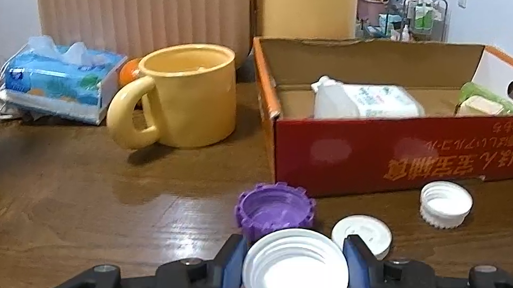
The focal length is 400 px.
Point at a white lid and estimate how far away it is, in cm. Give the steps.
Location: (376, 227)
Endpoints: (333, 226), (391, 242)
Span in the image = √((391 - 333)² + (242 - 226)²) = 60 px
True span ≈ 4.1 cm
Depth = focal length × true span / span in the image = 400 × 4.1 / 60 = 27.3 cm
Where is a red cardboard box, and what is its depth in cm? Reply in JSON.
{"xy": [320, 155], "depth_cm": 29.4}
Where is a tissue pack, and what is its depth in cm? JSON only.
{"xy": [40, 84], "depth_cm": 37.8}
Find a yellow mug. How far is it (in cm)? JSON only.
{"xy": [184, 86], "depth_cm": 34.3}
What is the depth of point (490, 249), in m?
0.265
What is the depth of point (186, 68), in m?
0.421
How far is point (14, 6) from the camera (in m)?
2.370
